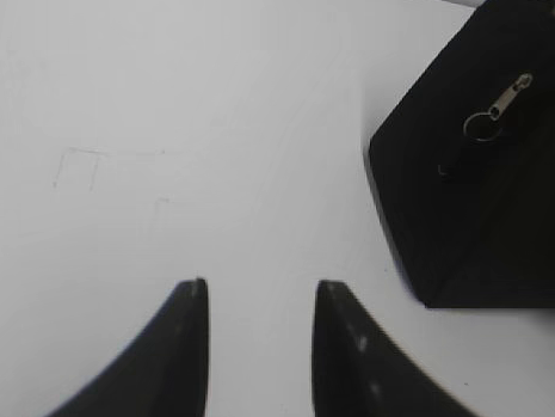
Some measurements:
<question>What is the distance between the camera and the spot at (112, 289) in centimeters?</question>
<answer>31.6 centimetres</answer>
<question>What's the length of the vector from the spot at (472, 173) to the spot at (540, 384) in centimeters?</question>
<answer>12.8 centimetres</answer>
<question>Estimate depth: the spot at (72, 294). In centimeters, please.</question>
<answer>30.9 centimetres</answer>
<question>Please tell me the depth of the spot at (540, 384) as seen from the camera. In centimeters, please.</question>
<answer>35.1 centimetres</answer>
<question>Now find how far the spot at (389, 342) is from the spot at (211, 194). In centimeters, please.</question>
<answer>28.6 centimetres</answer>
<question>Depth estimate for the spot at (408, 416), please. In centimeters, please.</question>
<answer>7.6 centimetres</answer>
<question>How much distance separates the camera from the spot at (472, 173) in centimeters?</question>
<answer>32.7 centimetres</answer>
